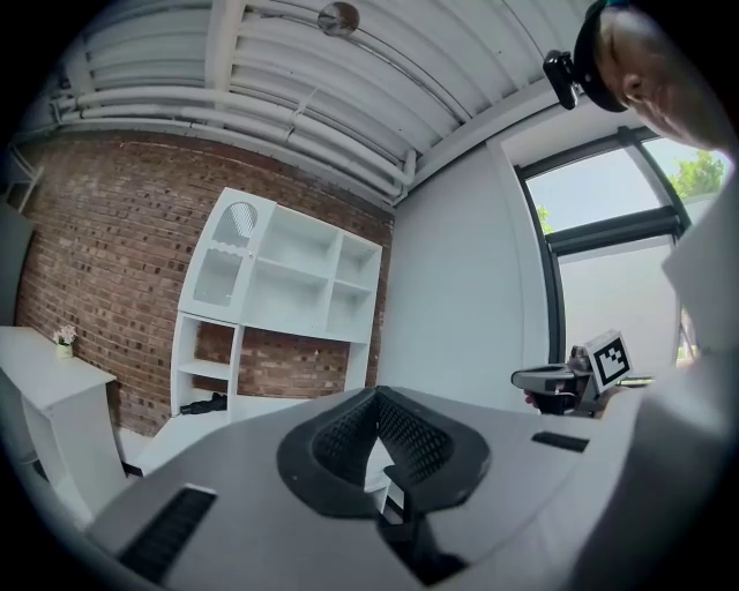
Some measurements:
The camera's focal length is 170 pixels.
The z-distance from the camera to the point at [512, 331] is 66 centimeters.
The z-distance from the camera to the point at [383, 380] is 130 centimeters.
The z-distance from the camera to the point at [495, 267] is 78 centimeters.
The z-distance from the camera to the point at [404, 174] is 119 centimeters.
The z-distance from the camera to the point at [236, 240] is 70 centimeters.
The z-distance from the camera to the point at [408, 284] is 133 centimeters.
